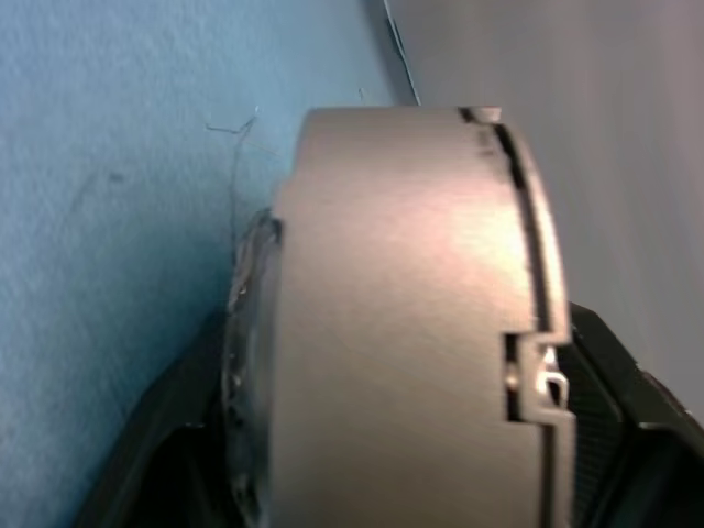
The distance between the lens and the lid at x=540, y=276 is 6 cm.
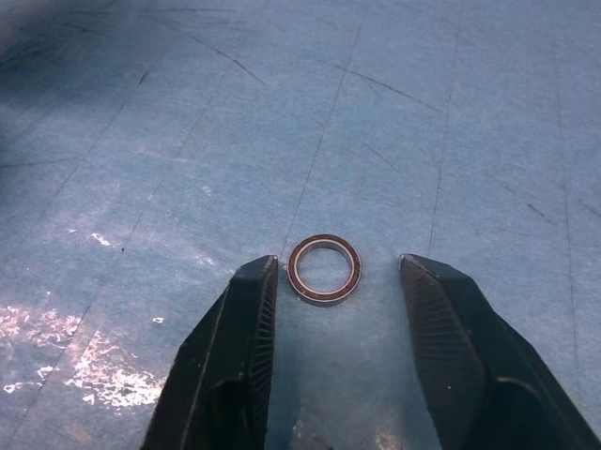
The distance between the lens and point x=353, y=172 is 13 cm.
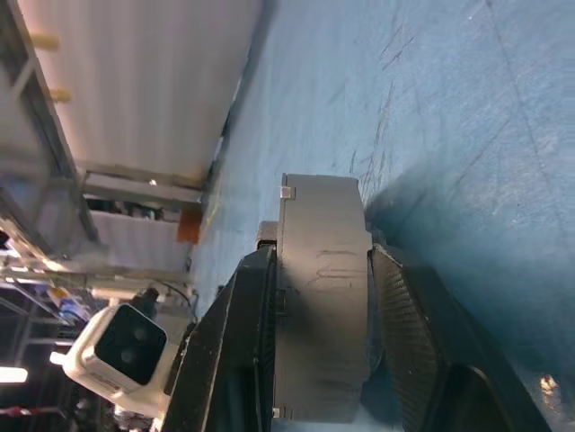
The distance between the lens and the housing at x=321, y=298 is 9 cm.
